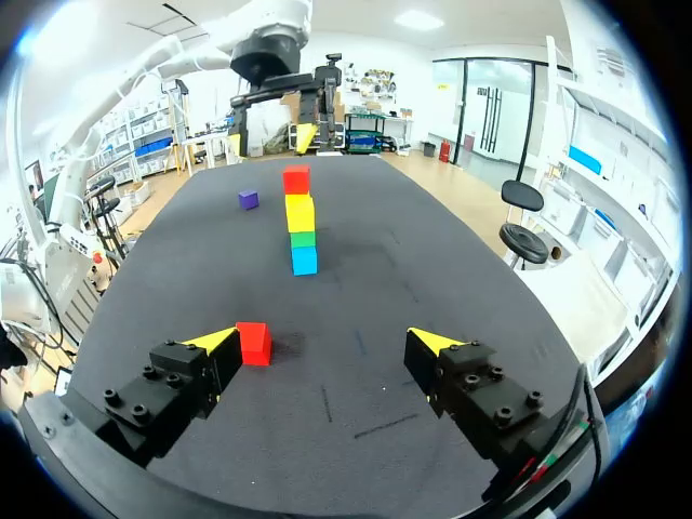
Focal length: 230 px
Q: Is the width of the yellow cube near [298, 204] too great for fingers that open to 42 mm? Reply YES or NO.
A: NO
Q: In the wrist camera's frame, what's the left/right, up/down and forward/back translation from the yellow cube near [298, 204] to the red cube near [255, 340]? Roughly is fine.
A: left by 29 mm, down by 130 mm and back by 75 mm
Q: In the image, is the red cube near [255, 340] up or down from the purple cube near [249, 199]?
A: down
